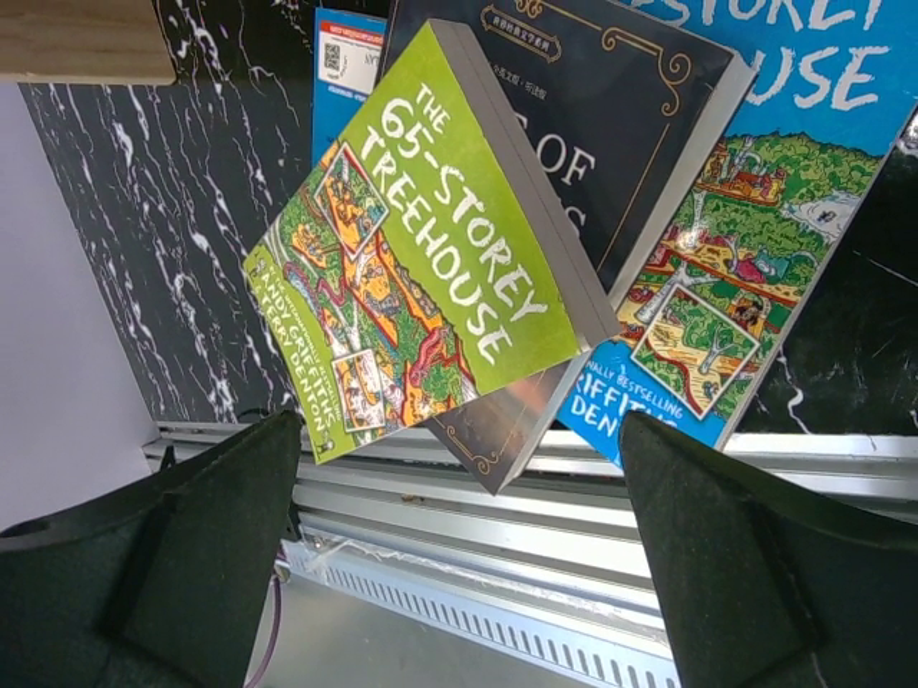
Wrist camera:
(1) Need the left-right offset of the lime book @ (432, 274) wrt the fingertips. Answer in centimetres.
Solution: Maybe 1.1 centimetres left.
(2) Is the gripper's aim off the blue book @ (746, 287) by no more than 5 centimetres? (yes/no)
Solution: no
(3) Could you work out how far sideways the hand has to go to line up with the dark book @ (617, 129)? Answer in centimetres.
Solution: Best guess: 5.1 centimetres right.
